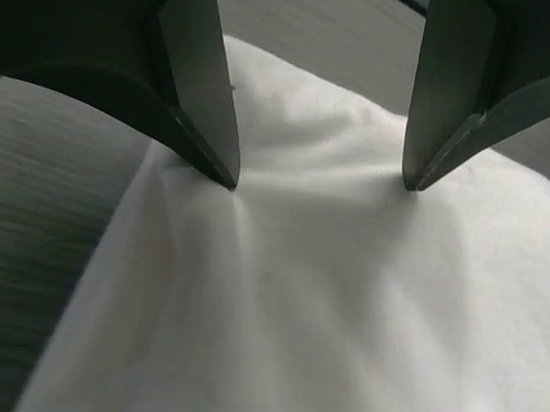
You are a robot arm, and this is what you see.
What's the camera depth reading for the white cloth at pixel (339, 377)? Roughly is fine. Looks like 12 cm.
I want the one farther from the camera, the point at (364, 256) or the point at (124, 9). The farther one is the point at (364, 256).
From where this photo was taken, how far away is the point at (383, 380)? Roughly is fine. About 13 cm.
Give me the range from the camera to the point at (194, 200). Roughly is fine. Looks like 14 cm.
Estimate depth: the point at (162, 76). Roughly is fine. Around 8 cm.
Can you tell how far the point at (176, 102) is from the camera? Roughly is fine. 9 cm or so.
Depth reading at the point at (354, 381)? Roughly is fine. It's about 12 cm away.
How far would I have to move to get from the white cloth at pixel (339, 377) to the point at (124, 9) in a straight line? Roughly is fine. The distance is about 9 cm.
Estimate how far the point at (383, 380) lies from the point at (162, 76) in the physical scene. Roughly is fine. About 9 cm.
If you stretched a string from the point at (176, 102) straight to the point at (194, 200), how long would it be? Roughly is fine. Approximately 5 cm.
